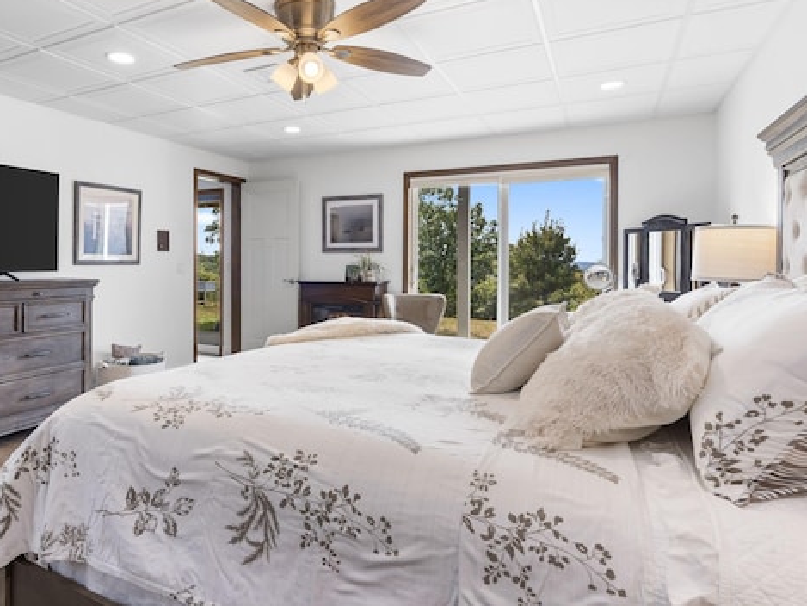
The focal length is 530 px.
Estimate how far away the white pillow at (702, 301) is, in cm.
182.2
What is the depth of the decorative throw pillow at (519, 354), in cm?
160.7
